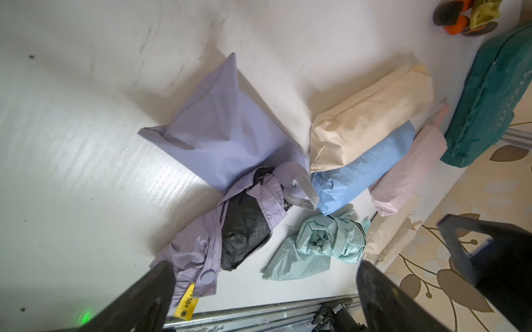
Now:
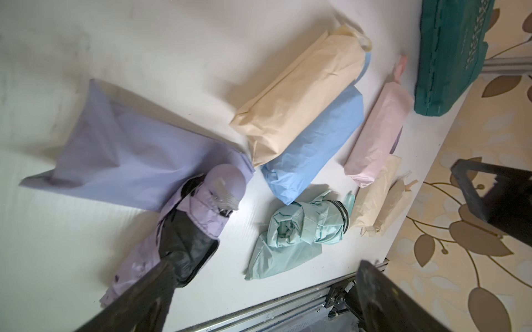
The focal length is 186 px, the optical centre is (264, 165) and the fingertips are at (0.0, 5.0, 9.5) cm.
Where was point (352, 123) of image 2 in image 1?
[400, 154]
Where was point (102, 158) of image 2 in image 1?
[217, 129]
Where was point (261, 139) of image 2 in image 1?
[338, 148]
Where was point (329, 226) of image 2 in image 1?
[353, 245]
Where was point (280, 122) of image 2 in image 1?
[358, 137]
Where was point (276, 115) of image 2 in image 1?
[356, 130]
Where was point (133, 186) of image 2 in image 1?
[222, 162]
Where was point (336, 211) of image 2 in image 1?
[359, 233]
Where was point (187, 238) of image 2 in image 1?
[250, 224]
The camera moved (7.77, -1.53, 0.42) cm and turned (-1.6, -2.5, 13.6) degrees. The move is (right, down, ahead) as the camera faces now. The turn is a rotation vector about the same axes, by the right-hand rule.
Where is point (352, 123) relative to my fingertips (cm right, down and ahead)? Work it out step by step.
In image 1: (400, 154)
Lens distortion: small
With the camera's turn undone = (400, 154) rotated by (1.6, 2.5, -13.6) degrees = (406, 114)
Parallax in x = 406 - 352 = 54 px
Pixels from centre = 406 - 264 = 142 px
Depth = (focal length * move right - pixels from centre * move ahead) / parallax = (186 * 7.77 - 142 * 0.42) / 54 = (1445.22 - 59.64) / 54 = 1385.58 / 54 = 25.7 cm
Right of the camera ~ 12.2 cm
Down from the camera ~ -5.5 cm
From the fingertips = (right, down, depth) - fingertips = (12.2, -5.5, 25.7) - (0.0, 5.0, 9.5) = (12.2, -10.5, 16.2) cm
Would closing now pinch that exact spot? no
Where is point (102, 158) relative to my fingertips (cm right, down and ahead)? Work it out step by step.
In image 1: (217, 129)
Lens distortion: small
With the camera's turn undone = (217, 129) rotated by (1.6, 2.5, -13.6) degrees = (218, 135)
Parallax in x = 218 - 102 = 116 px
Pixels from centre = 218 - 264 = -46 px
Depth = (focal length * move right - pixels from centre * move ahead) / parallax = (186 * 7.77 - (-46) * 0.42) / 116 = (1445.22 - (-19.32)) / 116 = 1464.54 / 116 = 12.6 cm
Right of the camera ~ -11.1 cm
Down from the camera ~ -0.4 cm
From the fingertips = (right, down, depth) - fingertips = (-11.1, -0.4, 12.6) - (0.0, 5.0, 9.5) = (-11.1, -5.4, 3.1) cm
Would closing now pinch that exact spot? no
